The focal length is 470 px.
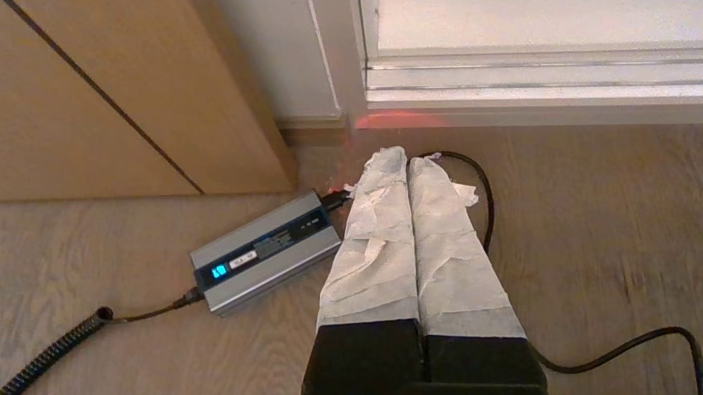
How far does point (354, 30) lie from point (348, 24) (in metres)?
0.016

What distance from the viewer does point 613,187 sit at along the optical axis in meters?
0.757

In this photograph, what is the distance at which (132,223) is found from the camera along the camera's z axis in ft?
2.712

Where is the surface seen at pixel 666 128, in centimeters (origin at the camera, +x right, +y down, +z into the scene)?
(54.5, -11.9, 78.7)

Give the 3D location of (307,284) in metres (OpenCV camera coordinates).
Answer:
(-0.071, 0.139, 0.750)

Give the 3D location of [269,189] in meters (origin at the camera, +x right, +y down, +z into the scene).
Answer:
(-0.138, -0.014, 0.787)

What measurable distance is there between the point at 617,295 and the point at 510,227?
7.17 inches

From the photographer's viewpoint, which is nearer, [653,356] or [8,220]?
[653,356]

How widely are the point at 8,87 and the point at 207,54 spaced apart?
0.248m

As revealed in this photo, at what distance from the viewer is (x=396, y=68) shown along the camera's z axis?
0.807m

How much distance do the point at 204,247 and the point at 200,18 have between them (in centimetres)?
40.0

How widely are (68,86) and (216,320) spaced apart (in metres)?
0.404

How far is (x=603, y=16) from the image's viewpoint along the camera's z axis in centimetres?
79.0

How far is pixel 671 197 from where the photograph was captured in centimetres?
74.1

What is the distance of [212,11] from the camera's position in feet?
1.494

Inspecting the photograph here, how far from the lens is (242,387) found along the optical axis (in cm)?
70.1

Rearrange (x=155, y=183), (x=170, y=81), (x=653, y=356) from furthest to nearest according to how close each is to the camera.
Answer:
(x=155, y=183) → (x=653, y=356) → (x=170, y=81)

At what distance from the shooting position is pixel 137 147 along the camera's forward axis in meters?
0.654

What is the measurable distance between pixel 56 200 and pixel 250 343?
1.520 ft

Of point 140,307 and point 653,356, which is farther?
point 140,307

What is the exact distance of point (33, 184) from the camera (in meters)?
0.768

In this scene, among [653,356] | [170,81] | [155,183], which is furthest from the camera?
[155,183]

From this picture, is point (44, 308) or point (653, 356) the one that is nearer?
point (653, 356)
